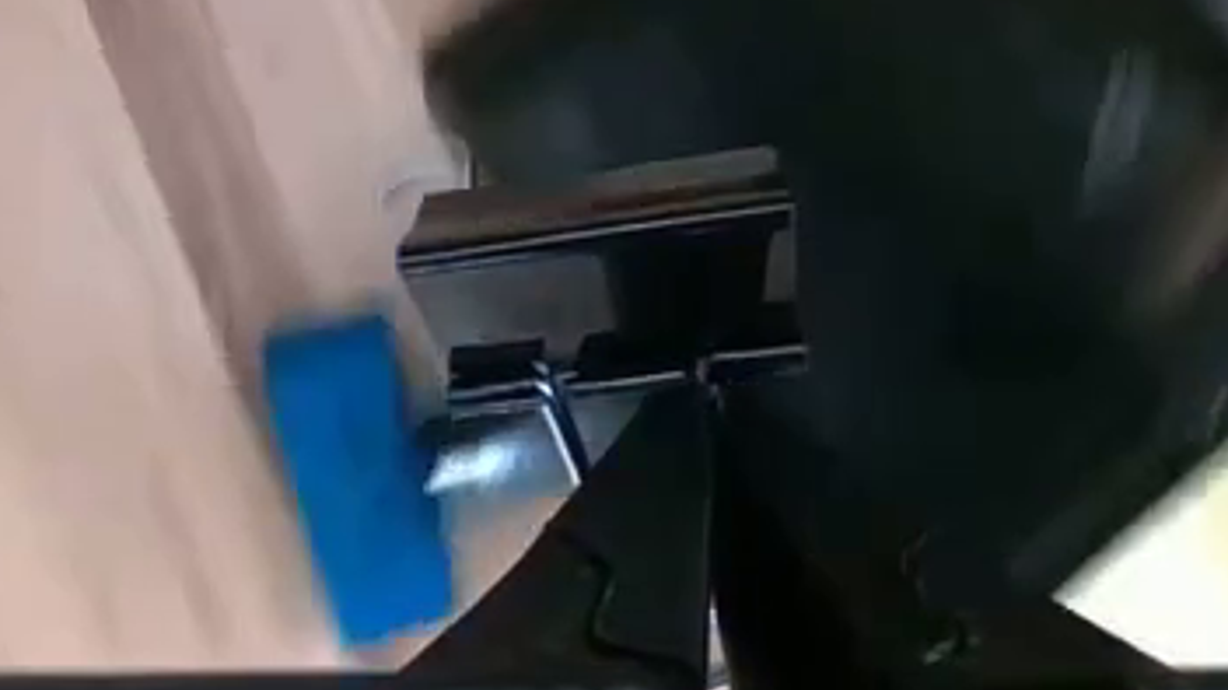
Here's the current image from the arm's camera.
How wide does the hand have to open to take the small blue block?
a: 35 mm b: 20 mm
b

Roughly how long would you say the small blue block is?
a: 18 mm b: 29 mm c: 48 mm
c

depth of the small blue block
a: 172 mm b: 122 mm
a

